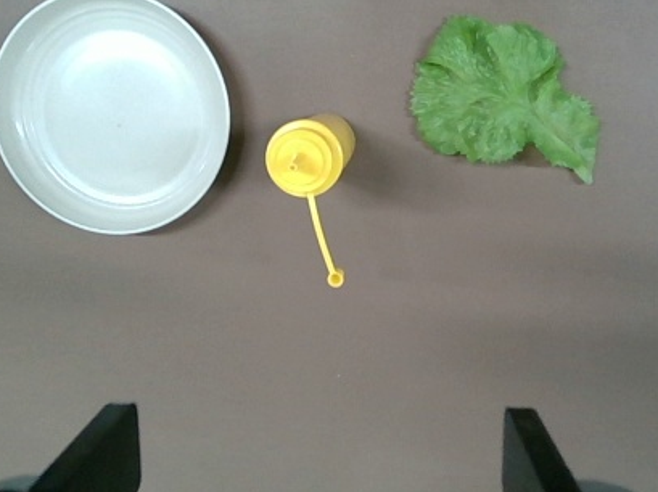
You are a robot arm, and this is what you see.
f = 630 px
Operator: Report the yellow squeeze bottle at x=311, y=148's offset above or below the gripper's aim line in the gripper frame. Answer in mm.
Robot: 63 millimetres up
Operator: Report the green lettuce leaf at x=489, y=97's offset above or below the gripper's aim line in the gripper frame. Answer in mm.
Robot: 99 millimetres up
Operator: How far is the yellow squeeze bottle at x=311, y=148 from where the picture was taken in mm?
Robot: 368 millimetres
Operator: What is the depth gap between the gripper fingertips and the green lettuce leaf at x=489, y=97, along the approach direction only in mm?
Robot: 344 millimetres
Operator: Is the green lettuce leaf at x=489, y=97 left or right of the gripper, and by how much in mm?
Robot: 111 millimetres to the right
